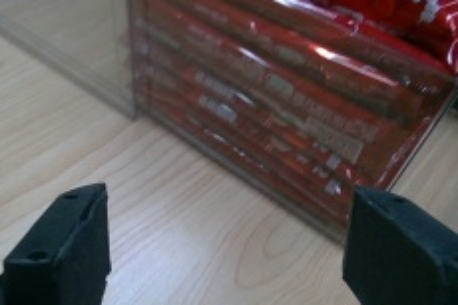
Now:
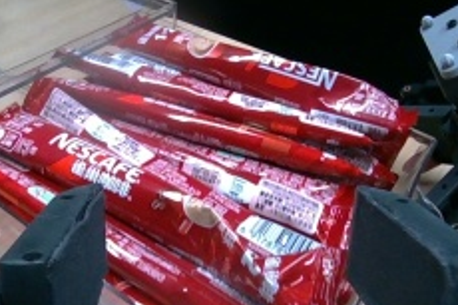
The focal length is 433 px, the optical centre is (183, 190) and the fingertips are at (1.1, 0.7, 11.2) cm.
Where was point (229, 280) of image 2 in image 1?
[391, 19]
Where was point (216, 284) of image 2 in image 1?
[377, 29]
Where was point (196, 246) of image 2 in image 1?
out of view
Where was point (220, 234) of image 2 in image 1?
out of view
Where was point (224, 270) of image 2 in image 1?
[386, 13]
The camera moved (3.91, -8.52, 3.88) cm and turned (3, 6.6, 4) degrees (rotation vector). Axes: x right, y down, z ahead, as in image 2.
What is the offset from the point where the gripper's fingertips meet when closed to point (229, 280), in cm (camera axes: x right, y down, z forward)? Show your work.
Same point in image 1: (391, 19)
Lens distortion: small
Corrected for the turn = (391, 19) rotated by (-3, -6.6, -4) degrees = (319, 40)
Parallax in y = 40 − 280 = -240 px
Pixels from centre = 40 − 190 = -150 px
Depth = (focal length × move down − pixels from centre × move ahead) ÷ parallax = (433 × (-8.52) − (-150) × 3.88) ÷ (-240) = (-3689.16 − (-582)) ÷ (-240) = -3107.16 ÷ (-240) = 12.9 cm
Right of the camera = (x − centre x) × depth ÷ focal length = (229 − 183) × 12.9 ÷ 433 = 1.4 cm
Down from the camera = (y − centre y) × depth ÷ focal length = (280 − 190) × 12.9 ÷ 433 = 2.7 cm
From the fingertips = (right, down, depth) − fingertips = (1.4, 2.7, 12.9) − (1.1, 0.7, 11.2) = (0.3, 2.0, 1.7) cm
Between the fingers? no
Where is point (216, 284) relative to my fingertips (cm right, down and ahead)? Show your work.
Same point in image 1: (377, 29)
Lens distortion: small
Corrected for the turn = (377, 29) rotated by (-3, -6.6, -4) degrees = (307, 50)
Parallax in y = 50 − 284 = -234 px
Pixels from centre = 50 − 190 = -140 px
Depth = (focal length × move down − pixels from centre × move ahead) ÷ parallax = (433 × (-8.52) − (-140) × 3.88) ÷ (-234) = (-3689.16 − (-543.2)) ÷ (-234) = -3145.96 ÷ (-234) = 13.4 cm
Right of the camera = (x − centre x) × depth ÷ focal length = (216 − 183) × 13.4 ÷ 433 = 1.0 cm
Down from the camera = (y − centre y) × depth ÷ focal length = (284 − 190) × 13.4 ÷ 433 = 2.9 cm
From the fingertips = (right, down, depth) − fingertips = (1.0, 2.9, 13.4) − (1.1, 0.7, 11.2) = (-0.1, 2.2, 2.2) cm
Between the fingers? no
